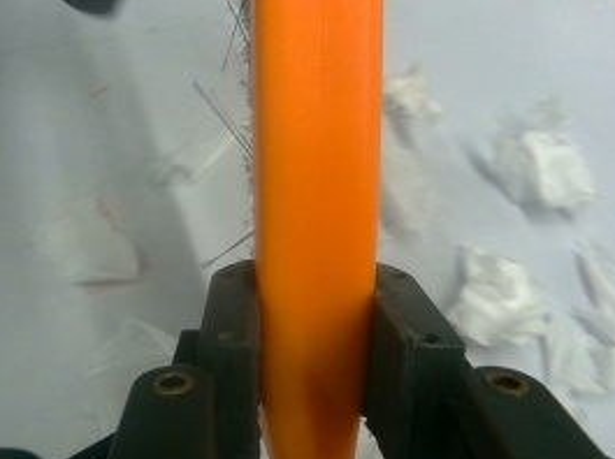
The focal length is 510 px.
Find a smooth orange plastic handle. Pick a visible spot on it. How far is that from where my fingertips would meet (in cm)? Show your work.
Where the fingertips would meet: at (303, 304), depth ≈ 11.2 cm
Smooth orange plastic handle: at (316, 33), depth ≈ 8.1 cm
Ahead = object depth − fingertip depth = 8.1 − 11.2 = -3.1 cm
Right of the fingertips ≈ 0.0 cm
Down from the fingertips ≈ -4.6 cm
Total distance = √(ahead² + right² + down²) = √((-3.1)² + 0.0² + (-4.6)²) = 5.5 cm
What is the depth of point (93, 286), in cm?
22.5
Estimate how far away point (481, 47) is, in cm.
32.4
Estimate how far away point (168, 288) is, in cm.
22.9
